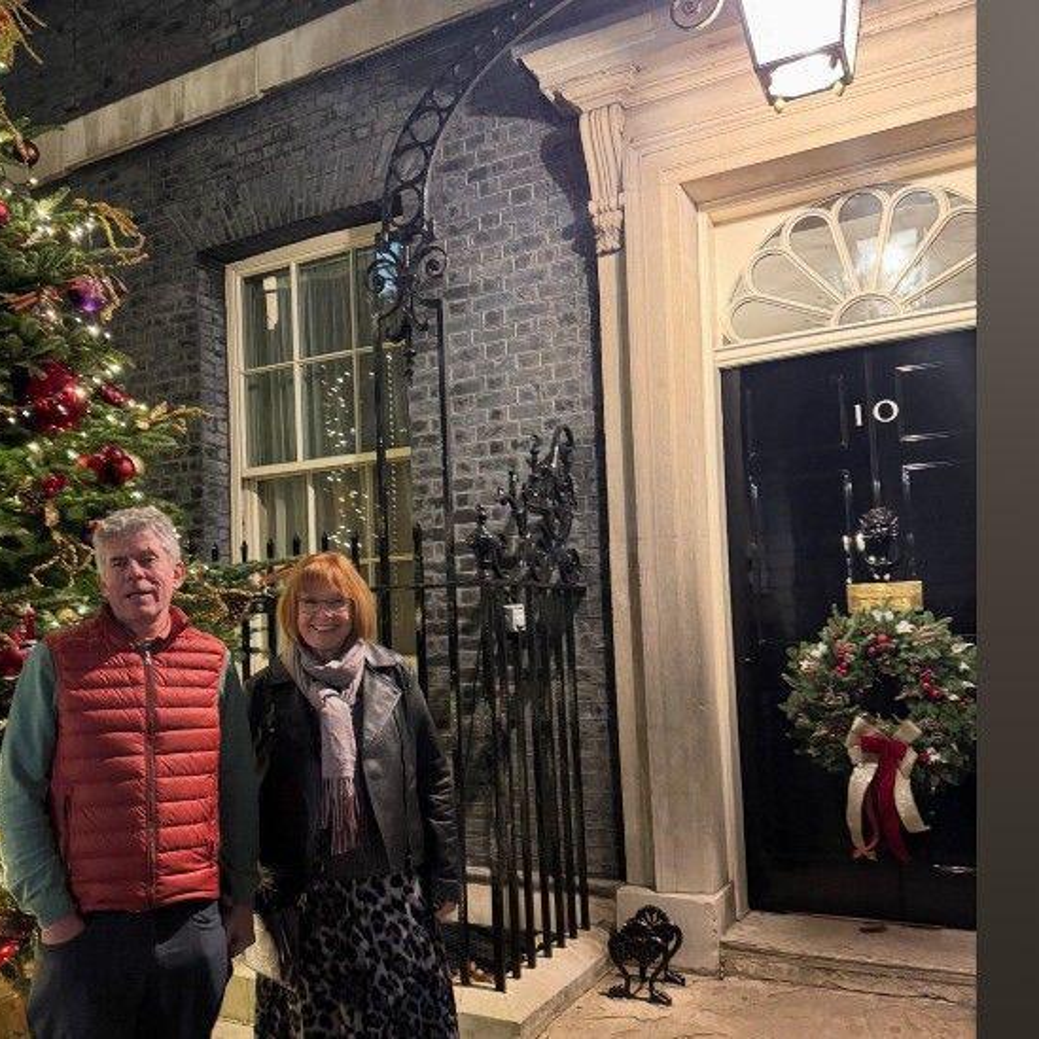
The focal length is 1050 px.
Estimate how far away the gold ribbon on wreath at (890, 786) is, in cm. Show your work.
Opposite edges: (872, 715), (869, 859)
Actual size ~ 39.5 cm
Apparent size = sqrt((872 - 869)**2 + (859 - 715)**2) = 144 px
Depth = focal length * actual size / apparent size = 1050 * 39.5 / 144 = 288.0 cm
